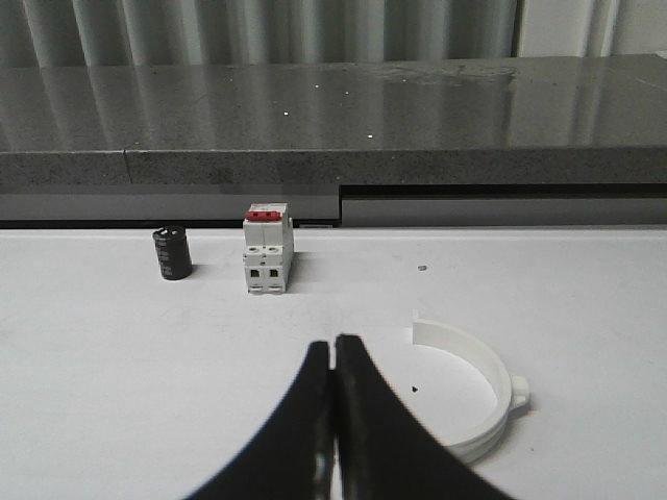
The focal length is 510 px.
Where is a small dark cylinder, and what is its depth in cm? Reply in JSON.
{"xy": [170, 239], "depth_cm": 48.3}
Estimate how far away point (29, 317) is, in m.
0.457
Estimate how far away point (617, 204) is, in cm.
56.1
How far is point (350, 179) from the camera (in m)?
0.548
